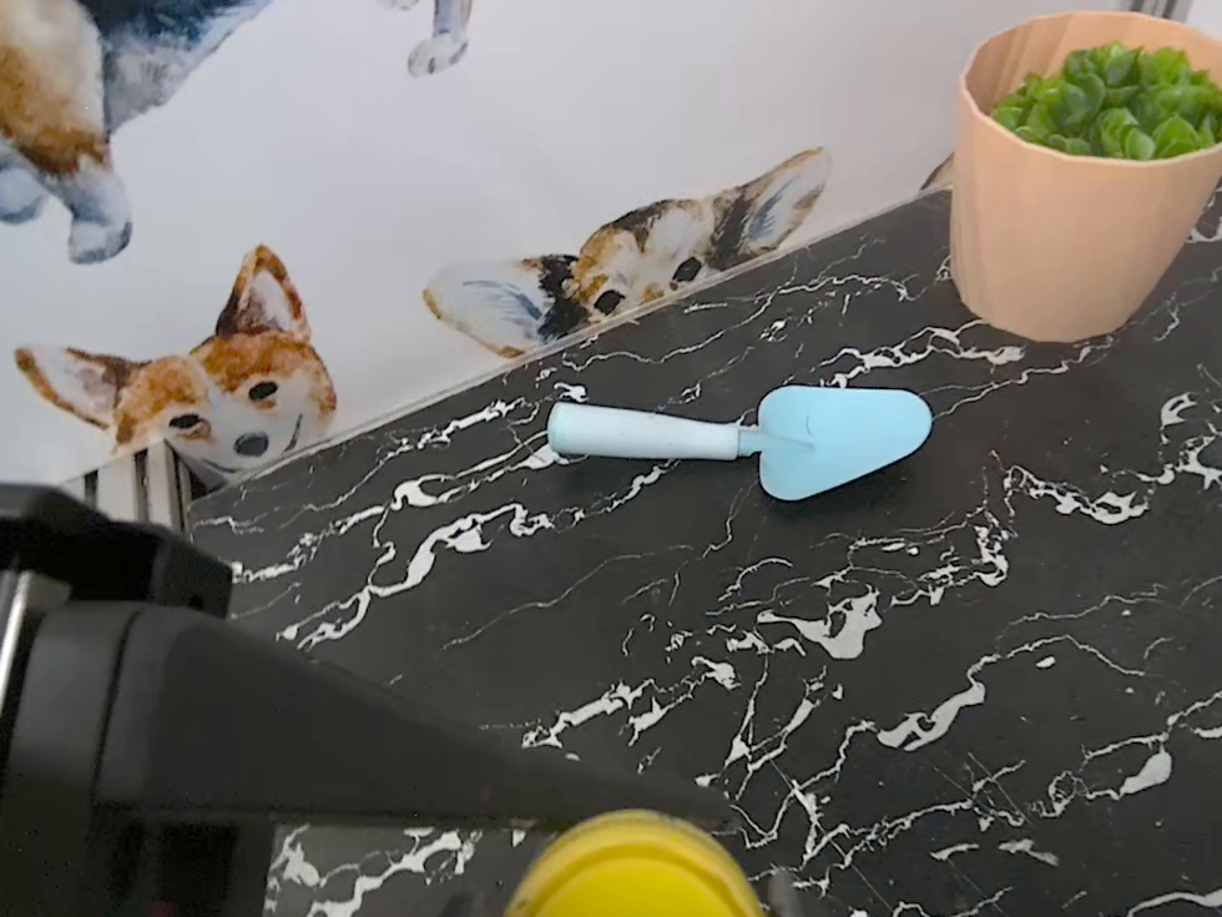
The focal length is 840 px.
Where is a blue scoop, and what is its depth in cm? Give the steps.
Position in the image: (818, 438)
Edges: (549, 442), (922, 442)
Size in the image = 922 - 549 = 373 px
Actual size ≈ 18.8 cm
Distance = focal length × actual size / size in the image = 840 × 18.8 / 373 = 42.3 cm
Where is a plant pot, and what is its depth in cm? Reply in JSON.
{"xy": [1068, 230], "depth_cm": 39.8}
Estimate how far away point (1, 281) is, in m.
0.406
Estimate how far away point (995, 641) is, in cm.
37.1
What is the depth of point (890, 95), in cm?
55.4
